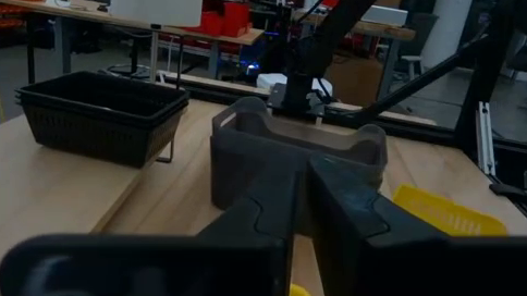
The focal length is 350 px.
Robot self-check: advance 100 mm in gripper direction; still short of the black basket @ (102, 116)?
yep
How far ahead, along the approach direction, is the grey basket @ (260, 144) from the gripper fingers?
24.3 cm
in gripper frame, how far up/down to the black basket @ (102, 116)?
down by 7.8 cm
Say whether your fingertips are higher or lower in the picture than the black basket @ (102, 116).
lower
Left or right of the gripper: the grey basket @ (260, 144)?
left
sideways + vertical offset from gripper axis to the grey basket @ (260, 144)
left by 2.5 cm and down by 10.8 cm
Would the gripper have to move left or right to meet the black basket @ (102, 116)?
left
